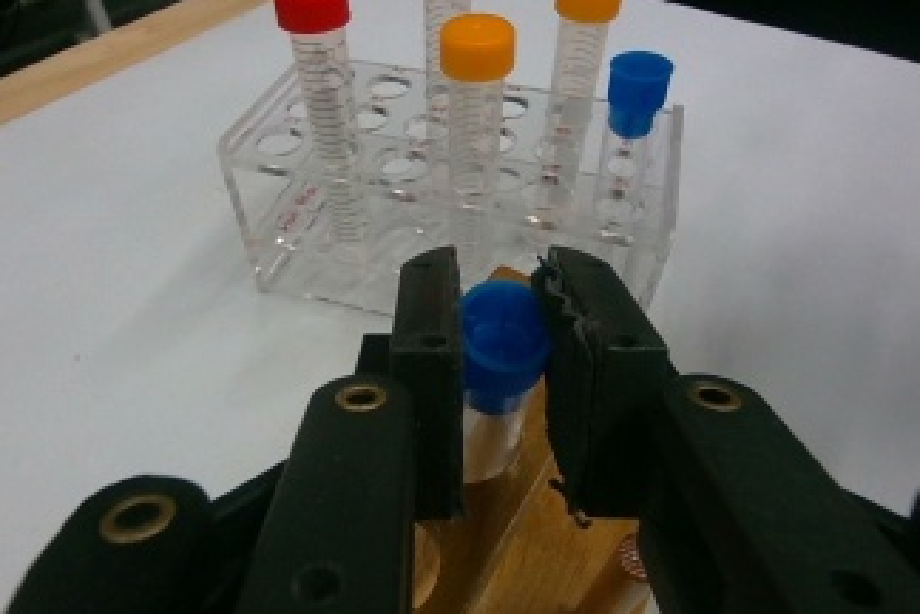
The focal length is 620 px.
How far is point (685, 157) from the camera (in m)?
0.331
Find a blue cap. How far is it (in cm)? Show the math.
Position in the image: (640, 69)
Opposite edges: (640, 52), (640, 135)
Size in pixels = 135 - 52 = 83 px
Real size ≈ 2.2 cm
Distance from the camera = focal length × real size / size in pixels = 620 × 2.2 / 83 = 16.4 cm
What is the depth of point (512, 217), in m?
0.197
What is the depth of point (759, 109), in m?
0.363
